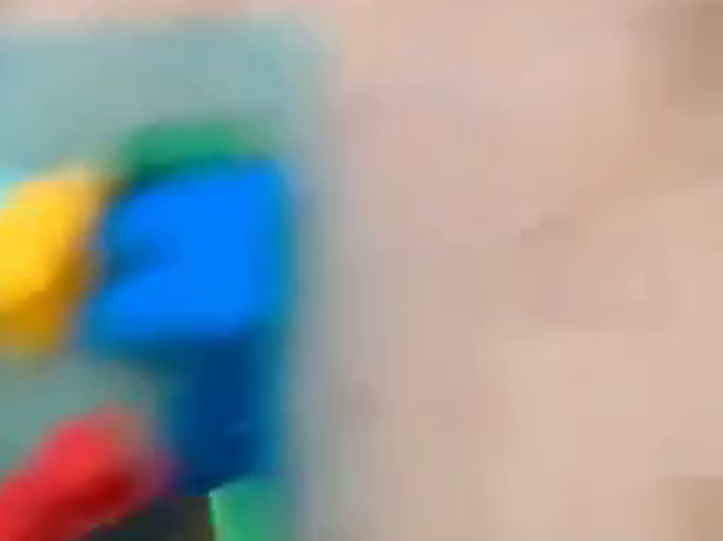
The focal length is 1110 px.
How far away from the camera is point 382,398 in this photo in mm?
359

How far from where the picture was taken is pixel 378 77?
433 mm

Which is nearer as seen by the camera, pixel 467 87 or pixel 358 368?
pixel 358 368

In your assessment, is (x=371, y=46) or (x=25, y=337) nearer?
(x=25, y=337)

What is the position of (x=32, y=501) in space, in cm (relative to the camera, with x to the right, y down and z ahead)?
(-8.9, 6.4, 31.3)

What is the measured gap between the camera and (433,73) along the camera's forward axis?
0.432m

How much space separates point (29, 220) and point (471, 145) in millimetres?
155

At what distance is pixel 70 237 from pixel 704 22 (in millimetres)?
253

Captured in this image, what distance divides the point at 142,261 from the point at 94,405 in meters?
0.051

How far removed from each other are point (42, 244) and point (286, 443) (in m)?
0.100

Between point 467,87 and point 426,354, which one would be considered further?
point 467,87

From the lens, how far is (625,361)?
0.357 meters

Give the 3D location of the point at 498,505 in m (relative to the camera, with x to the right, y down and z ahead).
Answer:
(0.042, 0.072, 0.335)

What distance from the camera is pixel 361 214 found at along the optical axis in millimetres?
400

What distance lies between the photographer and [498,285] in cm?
37.8

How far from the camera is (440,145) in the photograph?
1.354 ft

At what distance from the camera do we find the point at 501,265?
382mm

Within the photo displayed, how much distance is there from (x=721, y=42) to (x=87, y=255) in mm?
250

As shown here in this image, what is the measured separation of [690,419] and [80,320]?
20.1 cm

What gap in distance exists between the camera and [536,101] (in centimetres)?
42.0

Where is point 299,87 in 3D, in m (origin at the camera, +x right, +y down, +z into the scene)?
(-0.021, -0.067, 0.417)
